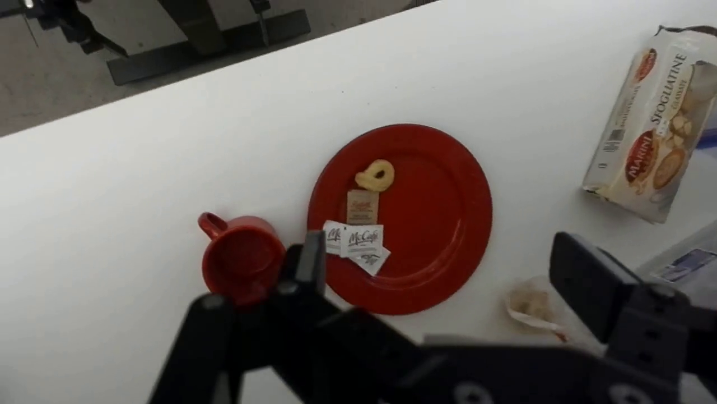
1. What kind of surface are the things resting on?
They are resting on a plain white tabletop.
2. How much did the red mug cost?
The photo can't tell us that.
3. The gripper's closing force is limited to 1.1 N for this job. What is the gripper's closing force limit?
1.1 N
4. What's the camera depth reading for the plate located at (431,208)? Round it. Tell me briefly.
It's 57 cm away.
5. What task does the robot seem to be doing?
It seems to be setting out a snack, with sachets and a ring-shaped biscuit on a plate beside a mug.
